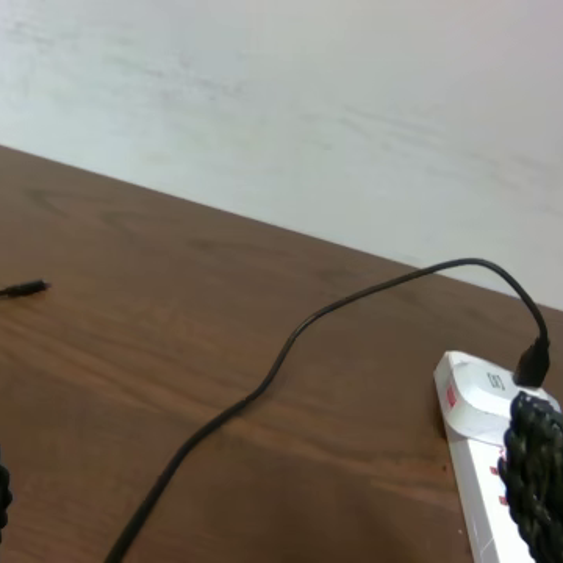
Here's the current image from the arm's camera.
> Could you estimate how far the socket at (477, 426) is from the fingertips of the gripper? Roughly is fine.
It's 28 cm.
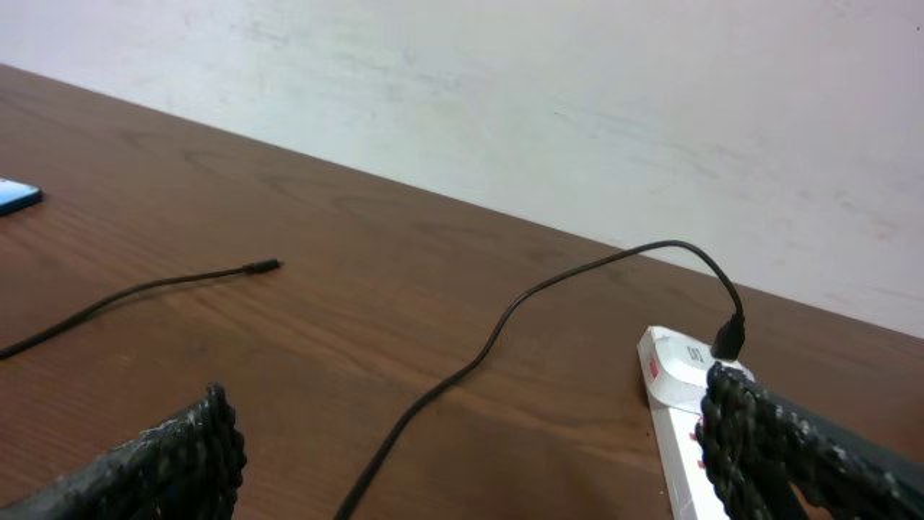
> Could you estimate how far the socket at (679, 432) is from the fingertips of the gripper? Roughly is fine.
It's 27 cm.
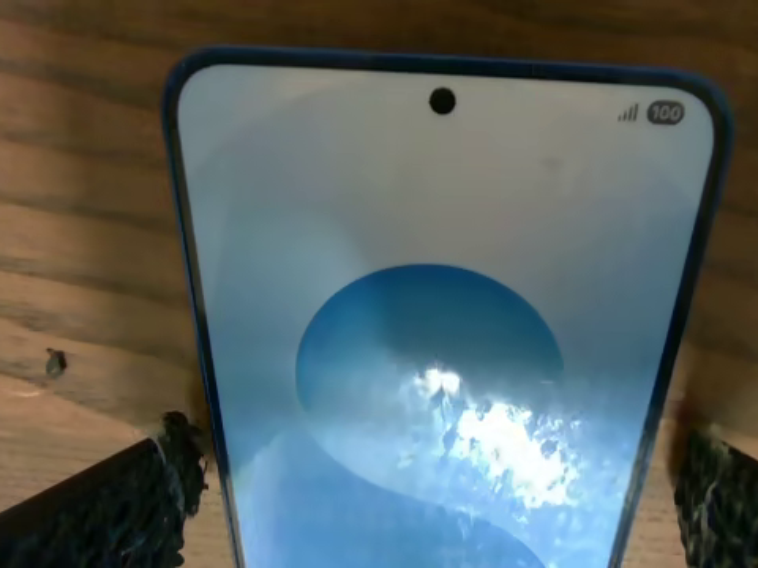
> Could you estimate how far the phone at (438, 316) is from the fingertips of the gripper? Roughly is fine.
It's 3 cm.
